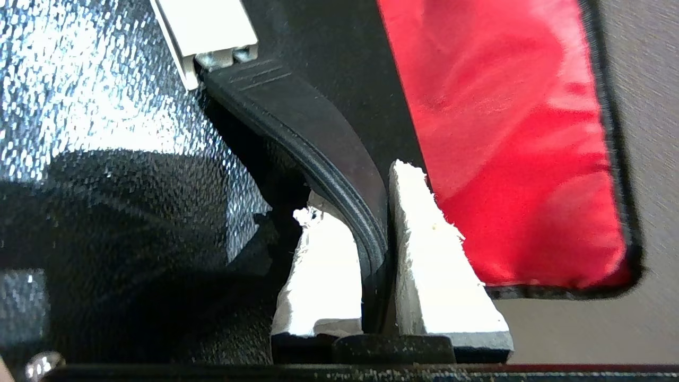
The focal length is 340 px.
(1) Range to pixel (x=550, y=202)?
Solution: 263 mm
(2) What depth does the camera see pixel (x=572, y=285) at?
Solution: 277 mm
(3) Determine whether pixel (x=632, y=170) is positioned at a distance of less than 500 mm from the camera. (yes/no)
Solution: Yes
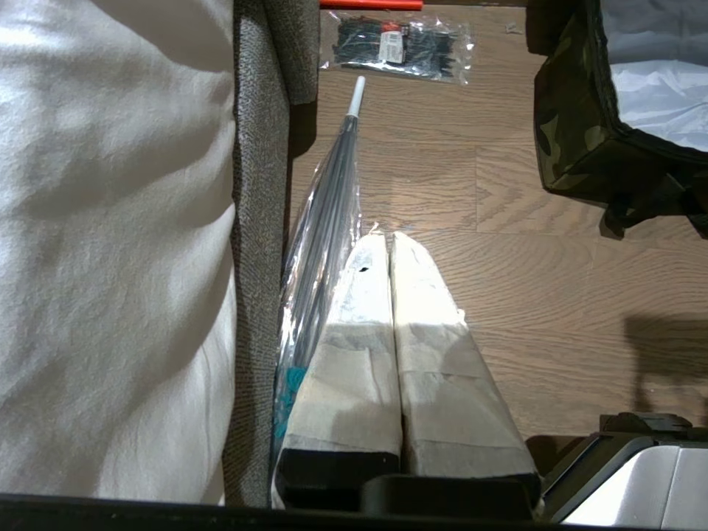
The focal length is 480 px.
(4) Range to the bag @ (x=576, y=139)?
Solution: 610 mm
(5) What depth does the camera see pixel (x=568, y=386) at?
Solution: 634 mm
(6) Determine whether pixel (x=18, y=448) is positioned at a distance of less than 100 mm from the camera. (yes/no)
Solution: No
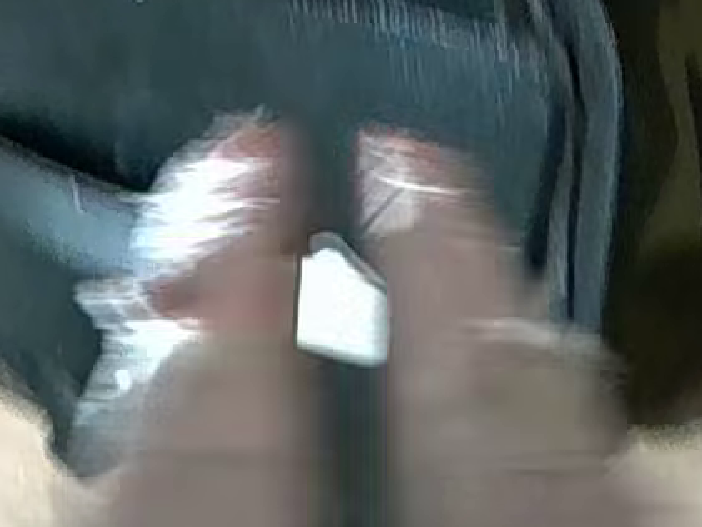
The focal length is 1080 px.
(7) Range to pixel (x=74, y=250)?
Solution: 334 mm
(8) What depth does the camera see the case @ (x=227, y=42) at?
Solution: 294 mm
(9) Determine whether pixel (x=145, y=17) is positioned at a distance of less than 200 mm from the camera. (yes/no)
Solution: No
